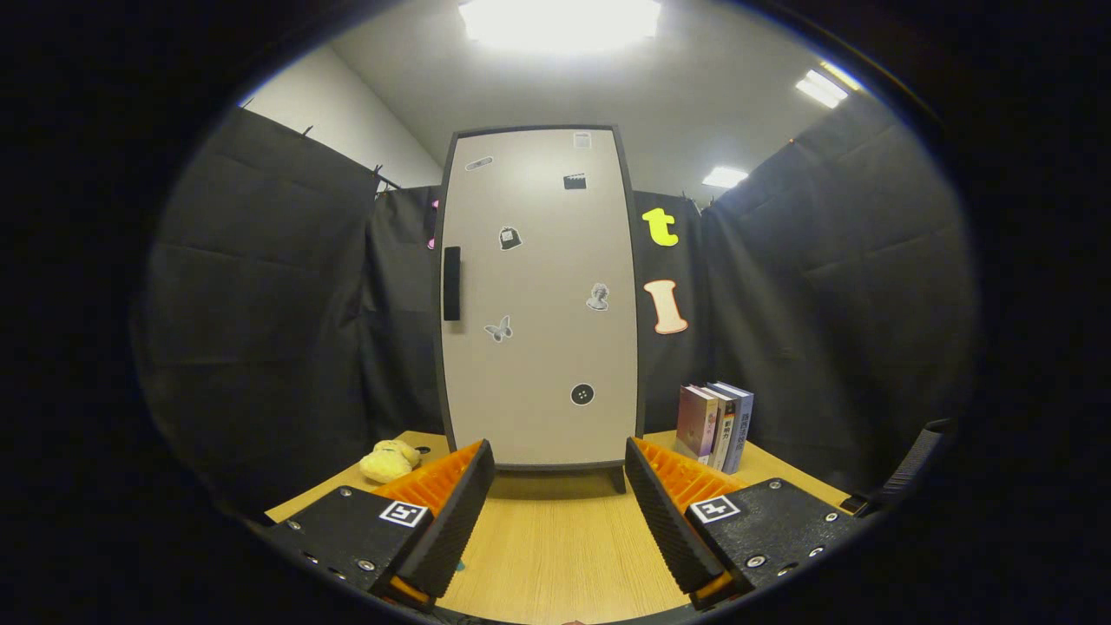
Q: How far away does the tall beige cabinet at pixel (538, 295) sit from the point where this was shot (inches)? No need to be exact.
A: 19in
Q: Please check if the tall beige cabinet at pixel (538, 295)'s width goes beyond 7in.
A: yes
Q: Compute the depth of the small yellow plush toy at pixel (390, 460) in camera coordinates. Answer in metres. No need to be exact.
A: 0.46m
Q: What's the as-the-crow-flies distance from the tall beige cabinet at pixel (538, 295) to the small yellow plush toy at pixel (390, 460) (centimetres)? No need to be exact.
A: 51cm
